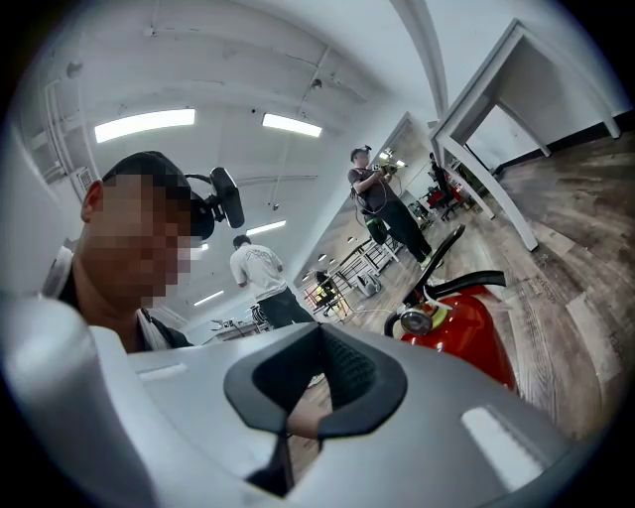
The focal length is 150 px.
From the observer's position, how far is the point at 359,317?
1802 mm

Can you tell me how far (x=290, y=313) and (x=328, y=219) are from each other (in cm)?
378.5

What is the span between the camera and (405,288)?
154.4 cm

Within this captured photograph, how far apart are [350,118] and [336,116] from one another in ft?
1.596

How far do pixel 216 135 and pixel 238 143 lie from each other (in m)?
0.442

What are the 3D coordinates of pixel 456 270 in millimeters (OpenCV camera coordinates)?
(1035, 158, 921)

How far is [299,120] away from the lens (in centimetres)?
203.4

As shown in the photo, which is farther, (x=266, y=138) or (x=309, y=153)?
(x=309, y=153)

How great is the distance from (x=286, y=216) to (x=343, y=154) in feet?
8.484

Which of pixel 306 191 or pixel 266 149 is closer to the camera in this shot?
pixel 266 149

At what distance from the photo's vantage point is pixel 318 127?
2367 mm

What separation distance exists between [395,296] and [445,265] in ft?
2.123

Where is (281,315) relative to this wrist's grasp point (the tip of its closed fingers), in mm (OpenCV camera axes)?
(-353, 525, 1140)

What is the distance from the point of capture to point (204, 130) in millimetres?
1637

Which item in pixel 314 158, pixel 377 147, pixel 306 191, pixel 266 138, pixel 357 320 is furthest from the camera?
pixel 306 191

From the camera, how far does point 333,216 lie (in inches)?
179.06

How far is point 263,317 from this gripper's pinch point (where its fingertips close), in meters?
2.919

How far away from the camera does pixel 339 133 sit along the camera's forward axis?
10.670 feet

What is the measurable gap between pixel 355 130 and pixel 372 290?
3.692m

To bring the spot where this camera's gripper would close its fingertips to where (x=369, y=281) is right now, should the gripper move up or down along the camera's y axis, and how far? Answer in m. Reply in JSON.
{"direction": "down", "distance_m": 0.468}

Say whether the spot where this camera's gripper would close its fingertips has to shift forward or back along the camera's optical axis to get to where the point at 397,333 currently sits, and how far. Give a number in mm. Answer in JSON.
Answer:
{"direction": "forward", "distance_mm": 760}

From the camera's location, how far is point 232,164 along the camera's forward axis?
2.484 m

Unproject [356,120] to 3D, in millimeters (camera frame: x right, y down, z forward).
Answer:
(851, -3176, 2974)

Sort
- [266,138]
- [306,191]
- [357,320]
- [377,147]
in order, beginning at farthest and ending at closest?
1. [306,191]
2. [377,147]
3. [266,138]
4. [357,320]

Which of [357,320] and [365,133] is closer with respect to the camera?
[357,320]

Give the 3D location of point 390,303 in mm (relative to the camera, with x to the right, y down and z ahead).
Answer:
(738, 576, 1493)

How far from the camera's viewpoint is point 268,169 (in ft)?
10.339
